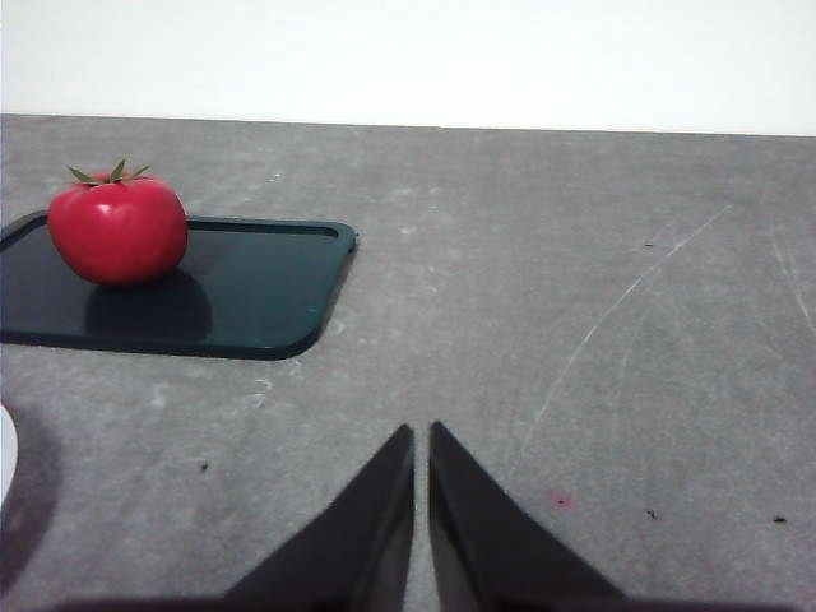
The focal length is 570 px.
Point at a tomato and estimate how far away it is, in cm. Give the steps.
Pixel: (116, 227)
Edges: (109, 172), (128, 283)
Span in pixels = √((128 - 109)² + (283 - 172)²) = 113 px
Actual span ≈ 7.3 cm
Depth = focal length · actual span / span in pixels = 570 · 7.3 / 113 = 36.8 cm
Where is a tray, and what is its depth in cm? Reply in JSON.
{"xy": [242, 292], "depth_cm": 37.8}
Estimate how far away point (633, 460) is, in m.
0.267
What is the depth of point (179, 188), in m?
0.530
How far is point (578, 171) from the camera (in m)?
0.571
